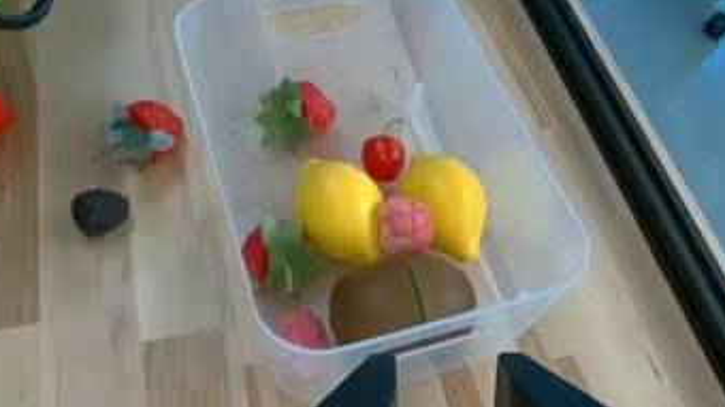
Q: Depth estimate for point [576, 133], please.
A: It's 423 millimeters away.
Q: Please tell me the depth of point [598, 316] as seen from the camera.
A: About 349 millimeters from the camera.
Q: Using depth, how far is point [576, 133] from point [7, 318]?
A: 326 millimeters or so.
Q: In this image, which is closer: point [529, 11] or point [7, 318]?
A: Point [7, 318] is closer.
